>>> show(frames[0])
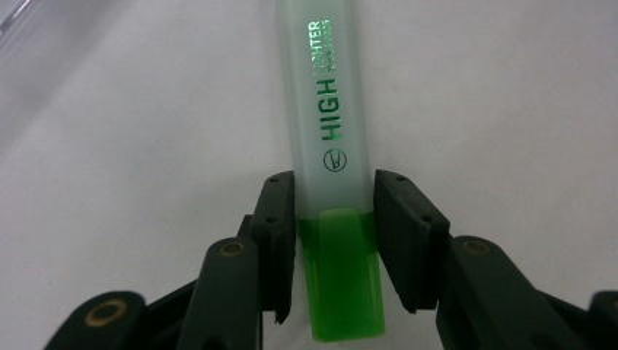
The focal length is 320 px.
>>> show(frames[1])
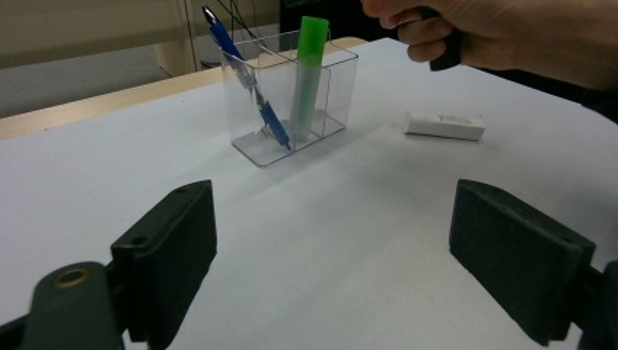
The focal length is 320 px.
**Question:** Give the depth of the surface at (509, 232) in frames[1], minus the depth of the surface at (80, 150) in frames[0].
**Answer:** -1.5 inches

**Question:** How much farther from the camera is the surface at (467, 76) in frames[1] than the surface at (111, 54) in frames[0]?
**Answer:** 15.9 inches

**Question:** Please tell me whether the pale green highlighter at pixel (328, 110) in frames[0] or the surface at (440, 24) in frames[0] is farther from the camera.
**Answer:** the surface at (440, 24) in frames[0]

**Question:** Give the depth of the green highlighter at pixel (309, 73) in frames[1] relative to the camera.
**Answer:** 11.2 inches

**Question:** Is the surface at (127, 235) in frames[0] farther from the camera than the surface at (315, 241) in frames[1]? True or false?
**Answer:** false

